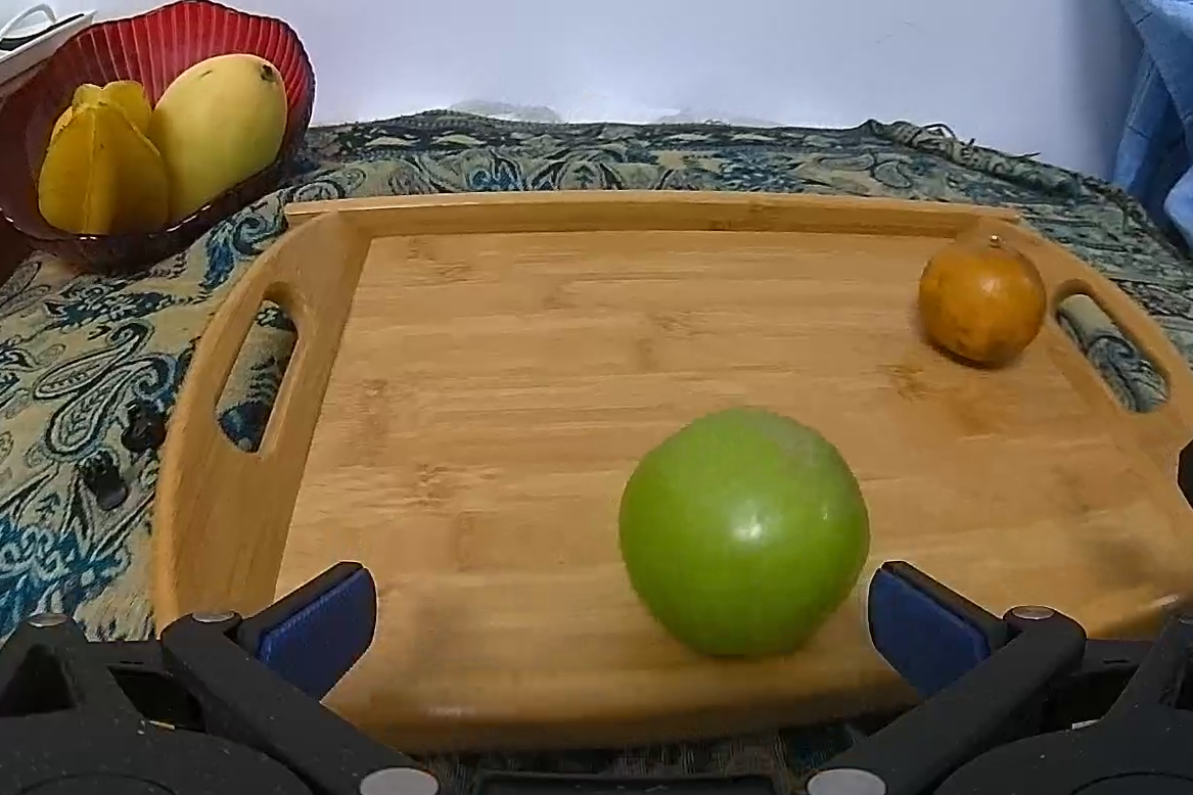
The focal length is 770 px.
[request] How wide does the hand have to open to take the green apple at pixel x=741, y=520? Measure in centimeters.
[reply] 6 centimeters
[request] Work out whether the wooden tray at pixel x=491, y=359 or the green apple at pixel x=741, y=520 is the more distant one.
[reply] the wooden tray
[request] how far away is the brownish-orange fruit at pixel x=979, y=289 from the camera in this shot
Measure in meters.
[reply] 0.27 meters
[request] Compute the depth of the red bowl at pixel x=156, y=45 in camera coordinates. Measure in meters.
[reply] 0.42 meters
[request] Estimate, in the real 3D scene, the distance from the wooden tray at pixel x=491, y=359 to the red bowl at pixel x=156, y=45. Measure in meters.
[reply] 0.39 meters
